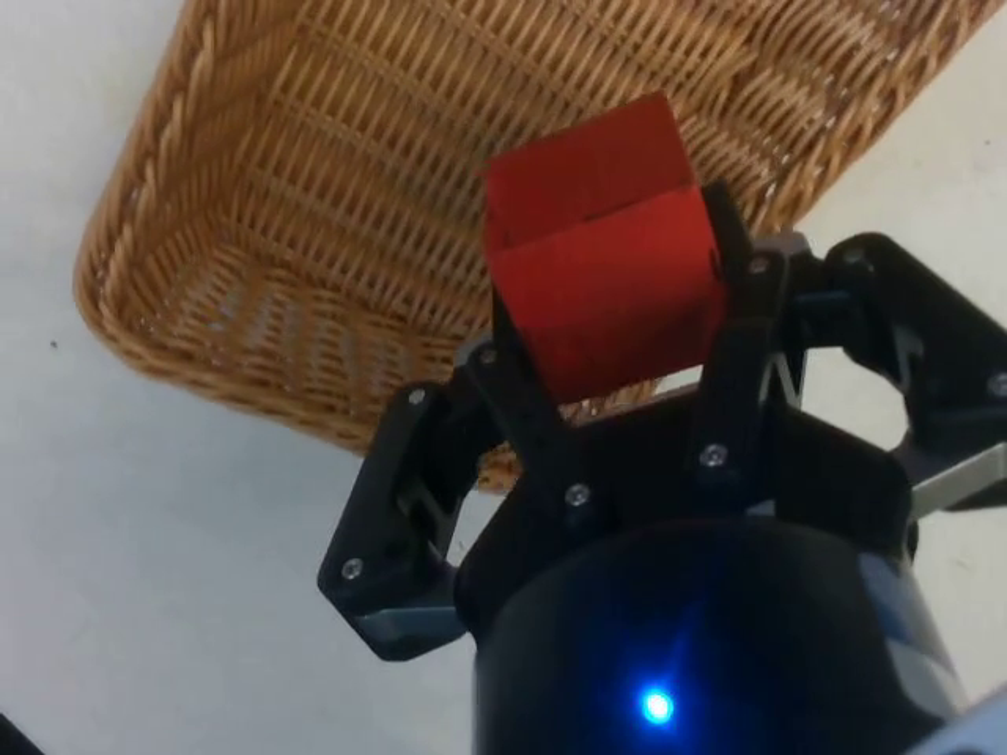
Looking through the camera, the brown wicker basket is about 0.35 m away.
